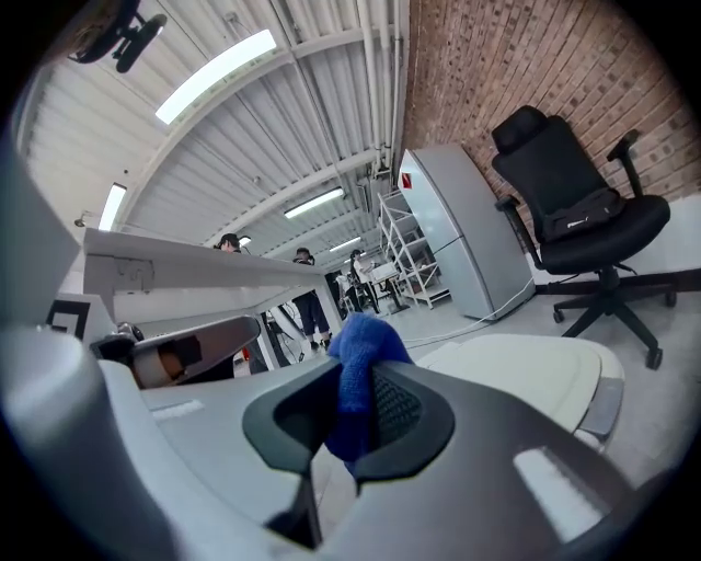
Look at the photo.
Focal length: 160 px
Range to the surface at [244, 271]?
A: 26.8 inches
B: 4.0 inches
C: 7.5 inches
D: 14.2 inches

D: 14.2 inches

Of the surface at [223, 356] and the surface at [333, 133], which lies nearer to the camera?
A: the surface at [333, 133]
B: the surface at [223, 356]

B: the surface at [223, 356]

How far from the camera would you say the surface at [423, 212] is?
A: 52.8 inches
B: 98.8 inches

A: 52.8 inches

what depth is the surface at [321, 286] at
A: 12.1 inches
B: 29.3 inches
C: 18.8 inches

B: 29.3 inches

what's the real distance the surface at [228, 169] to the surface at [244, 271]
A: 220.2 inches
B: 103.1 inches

B: 103.1 inches

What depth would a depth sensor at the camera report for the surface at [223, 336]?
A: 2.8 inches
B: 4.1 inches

B: 4.1 inches

